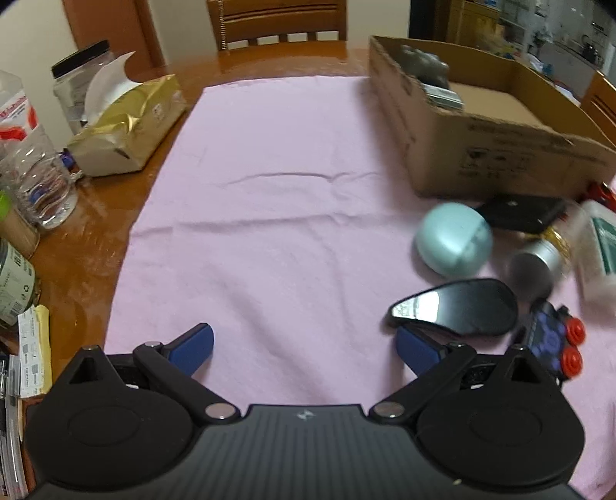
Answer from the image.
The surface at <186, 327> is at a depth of 160mm.
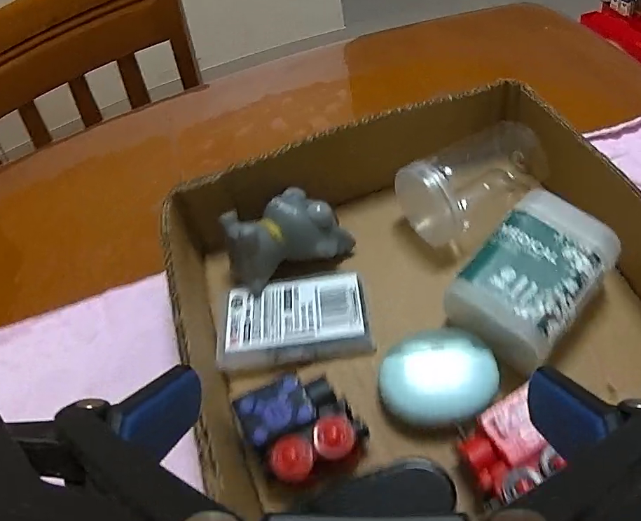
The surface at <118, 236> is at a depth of 402mm.
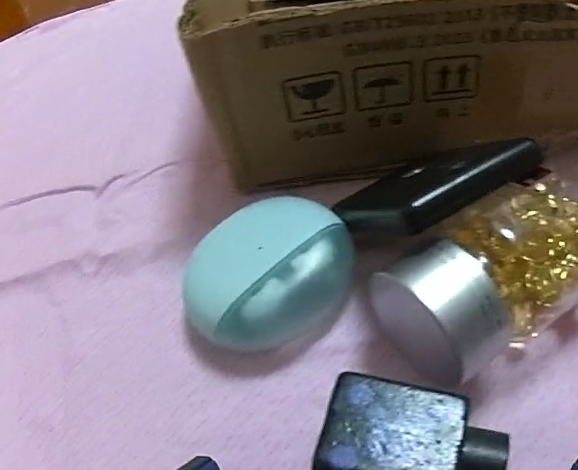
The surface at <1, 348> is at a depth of 194mm.
